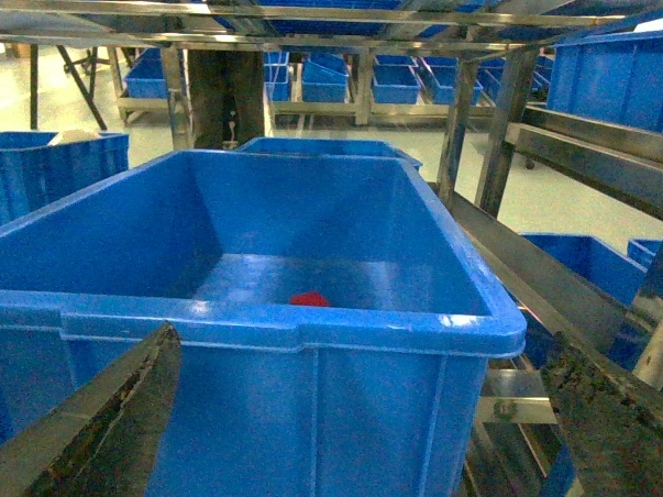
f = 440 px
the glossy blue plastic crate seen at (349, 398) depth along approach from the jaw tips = 0.09 m
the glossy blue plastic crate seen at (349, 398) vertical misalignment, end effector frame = 0.12 m down
